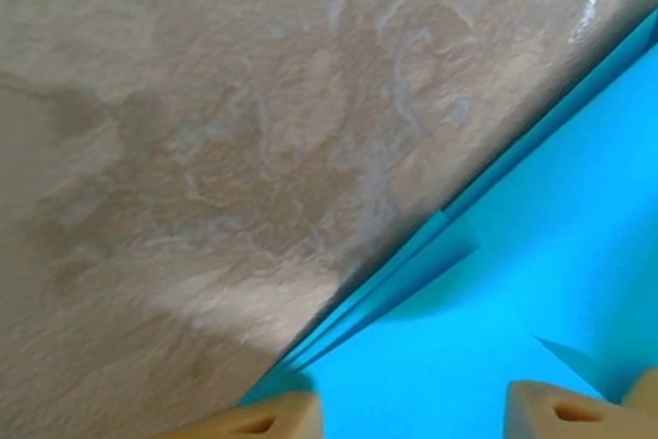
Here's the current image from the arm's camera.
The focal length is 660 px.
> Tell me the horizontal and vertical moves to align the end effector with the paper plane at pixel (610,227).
0.036m right, 0.012m up
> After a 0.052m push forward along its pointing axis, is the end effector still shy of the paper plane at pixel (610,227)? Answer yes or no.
no
